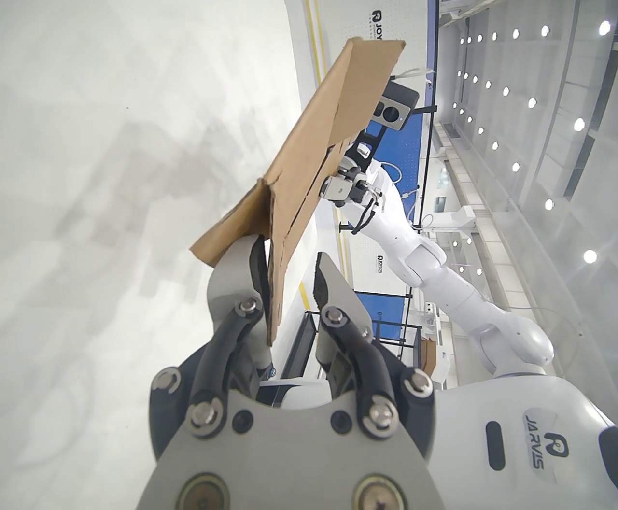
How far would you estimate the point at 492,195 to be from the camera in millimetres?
4759

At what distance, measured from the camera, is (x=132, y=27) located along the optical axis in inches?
7.02

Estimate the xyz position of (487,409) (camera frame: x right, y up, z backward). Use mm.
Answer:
(321, -251, -360)

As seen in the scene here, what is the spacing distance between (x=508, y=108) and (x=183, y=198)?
6314 millimetres

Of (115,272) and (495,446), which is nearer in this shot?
(115,272)

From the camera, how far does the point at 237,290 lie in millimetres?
97

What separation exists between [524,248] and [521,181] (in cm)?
123.3

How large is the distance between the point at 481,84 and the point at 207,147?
7150 mm

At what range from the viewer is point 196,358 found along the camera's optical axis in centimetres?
7.9

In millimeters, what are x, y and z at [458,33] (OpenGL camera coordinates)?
(3565, 4918, -4545)

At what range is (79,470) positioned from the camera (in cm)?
16.2

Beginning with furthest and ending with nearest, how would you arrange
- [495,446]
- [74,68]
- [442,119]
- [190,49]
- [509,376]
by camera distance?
[442,119], [509,376], [495,446], [190,49], [74,68]

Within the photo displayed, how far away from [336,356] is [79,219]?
205mm

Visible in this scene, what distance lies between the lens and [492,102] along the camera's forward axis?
14.581 ft

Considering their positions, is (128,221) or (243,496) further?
(128,221)

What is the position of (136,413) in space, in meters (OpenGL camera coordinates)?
(-0.156, -0.151, -0.214)

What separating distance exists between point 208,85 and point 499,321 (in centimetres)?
68.7

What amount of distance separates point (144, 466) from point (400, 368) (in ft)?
0.99

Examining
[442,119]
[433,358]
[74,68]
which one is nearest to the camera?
[74,68]

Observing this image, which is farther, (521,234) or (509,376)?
(521,234)

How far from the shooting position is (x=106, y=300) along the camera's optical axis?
18.6cm

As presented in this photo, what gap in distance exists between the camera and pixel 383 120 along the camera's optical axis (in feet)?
0.85

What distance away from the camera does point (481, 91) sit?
4745 mm
